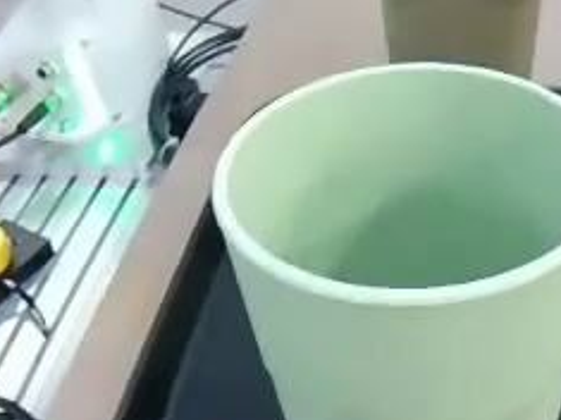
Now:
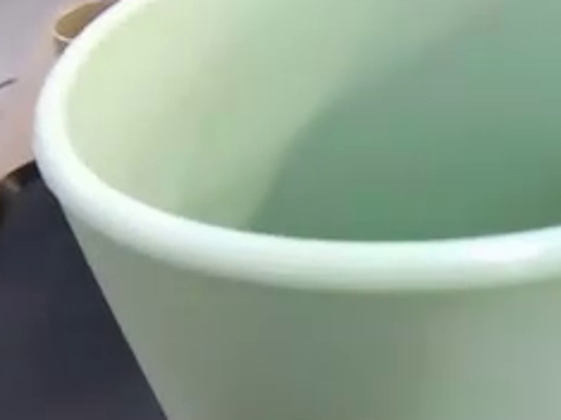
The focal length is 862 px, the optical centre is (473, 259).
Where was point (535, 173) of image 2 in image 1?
out of view
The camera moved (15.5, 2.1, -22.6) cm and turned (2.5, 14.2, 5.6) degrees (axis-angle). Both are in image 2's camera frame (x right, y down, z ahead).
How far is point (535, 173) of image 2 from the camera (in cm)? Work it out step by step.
Same point in image 1: out of view, so can't triangulate
Depth ≈ 12.7 cm
